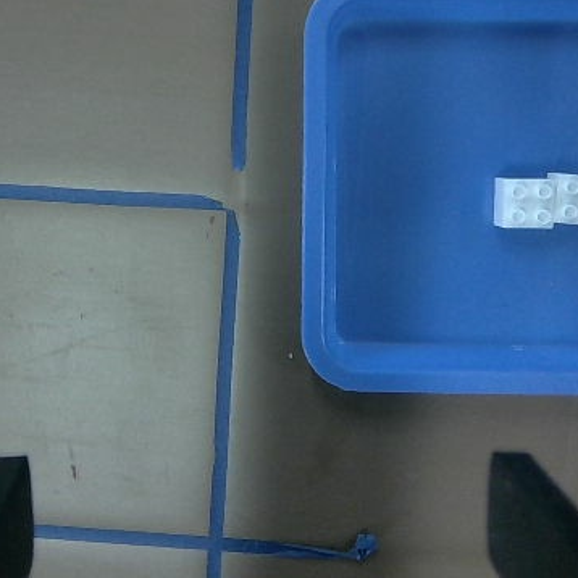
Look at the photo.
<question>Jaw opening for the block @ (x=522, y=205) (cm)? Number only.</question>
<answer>3.6</answer>
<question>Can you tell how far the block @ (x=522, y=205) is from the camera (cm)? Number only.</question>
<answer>48.2</answer>
